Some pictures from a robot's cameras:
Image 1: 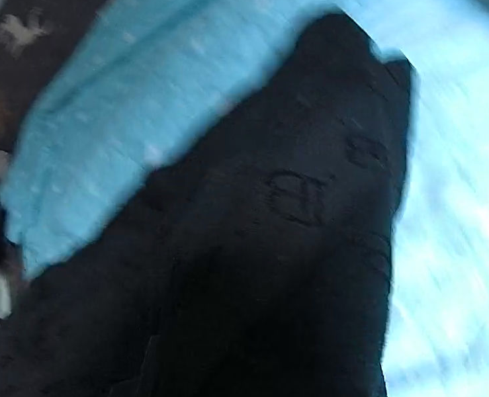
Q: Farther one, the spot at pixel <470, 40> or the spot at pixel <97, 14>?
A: spot at pixel <97, 14>
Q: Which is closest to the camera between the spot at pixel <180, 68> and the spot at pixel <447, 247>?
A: spot at pixel <447, 247>
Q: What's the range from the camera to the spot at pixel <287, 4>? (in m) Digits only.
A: 0.41
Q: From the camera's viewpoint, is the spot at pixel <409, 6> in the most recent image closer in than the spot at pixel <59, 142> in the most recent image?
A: yes
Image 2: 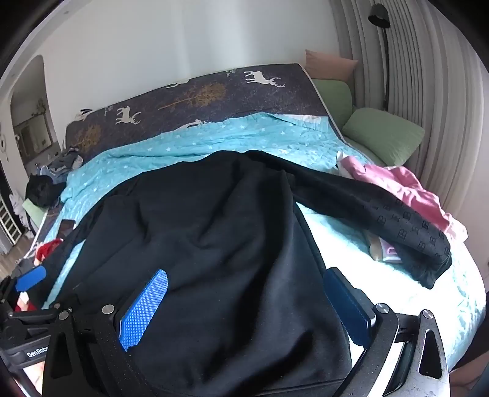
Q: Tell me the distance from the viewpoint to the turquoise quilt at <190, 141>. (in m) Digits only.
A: 0.83
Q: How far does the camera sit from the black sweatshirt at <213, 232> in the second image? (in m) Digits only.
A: 0.28
